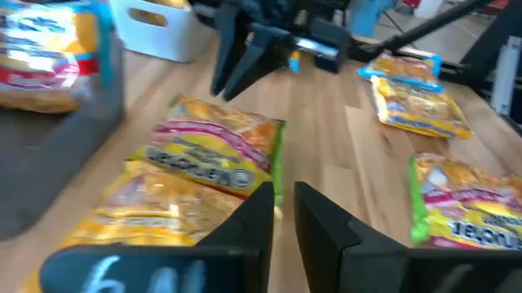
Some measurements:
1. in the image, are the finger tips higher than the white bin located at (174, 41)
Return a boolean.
False.
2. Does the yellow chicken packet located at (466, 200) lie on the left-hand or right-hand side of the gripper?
Confirmed: right.
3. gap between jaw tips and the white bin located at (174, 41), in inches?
The gap is 14.5 inches.
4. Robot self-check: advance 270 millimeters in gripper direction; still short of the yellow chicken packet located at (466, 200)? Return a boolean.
false
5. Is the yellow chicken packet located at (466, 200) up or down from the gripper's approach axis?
Move the gripper down.
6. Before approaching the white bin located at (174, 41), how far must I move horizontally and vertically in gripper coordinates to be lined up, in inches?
It's 5.7 inches left and 2.8 inches up.
